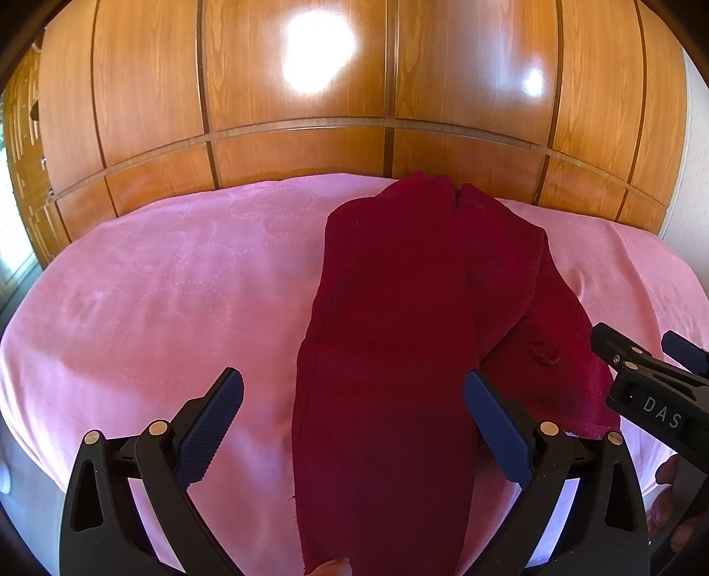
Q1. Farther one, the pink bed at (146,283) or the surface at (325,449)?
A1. pink bed at (146,283)

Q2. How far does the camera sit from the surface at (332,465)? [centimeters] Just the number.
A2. 12.9

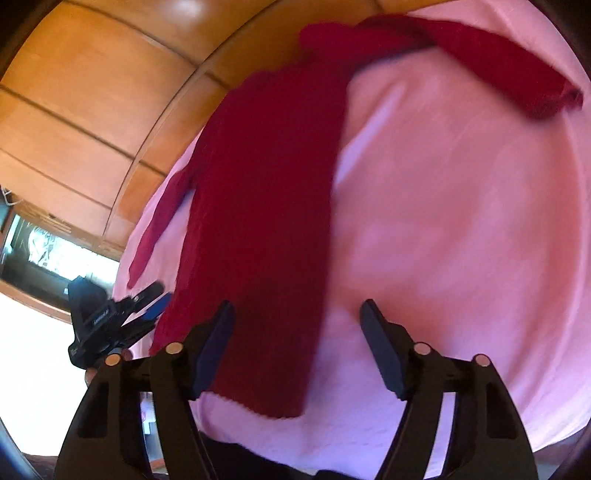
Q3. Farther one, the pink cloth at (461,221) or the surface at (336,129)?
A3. surface at (336,129)

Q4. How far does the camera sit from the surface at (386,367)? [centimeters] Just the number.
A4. 7.9

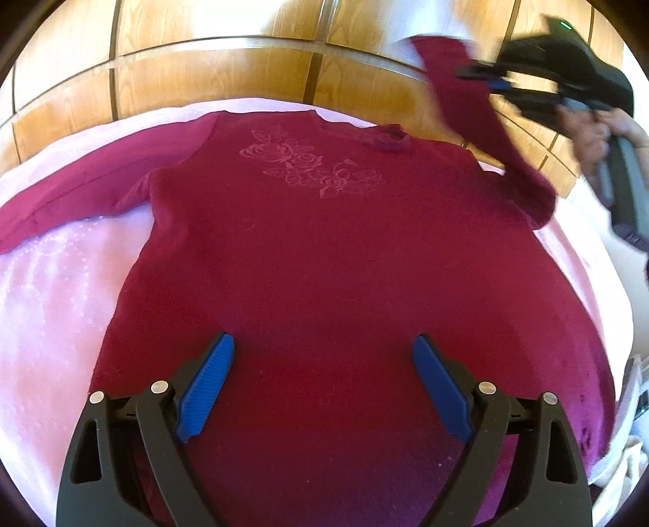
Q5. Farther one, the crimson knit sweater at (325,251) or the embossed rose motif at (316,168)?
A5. embossed rose motif

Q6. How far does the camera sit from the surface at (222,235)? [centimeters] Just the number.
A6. 12.9

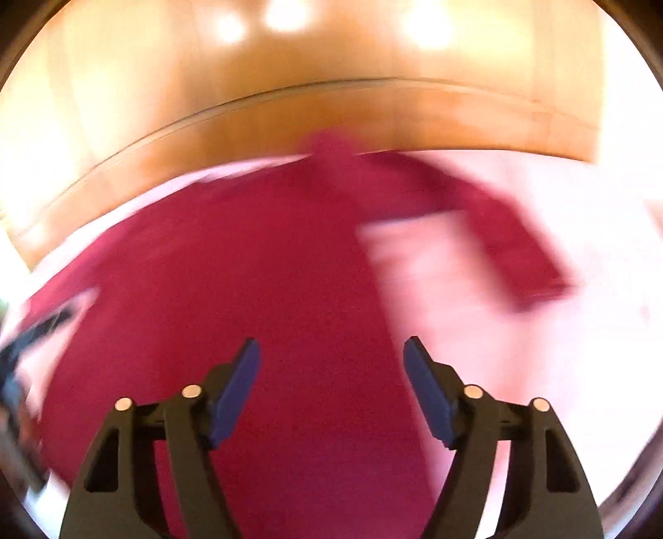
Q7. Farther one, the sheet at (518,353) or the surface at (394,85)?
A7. surface at (394,85)

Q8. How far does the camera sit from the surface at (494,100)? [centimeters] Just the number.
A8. 42.6

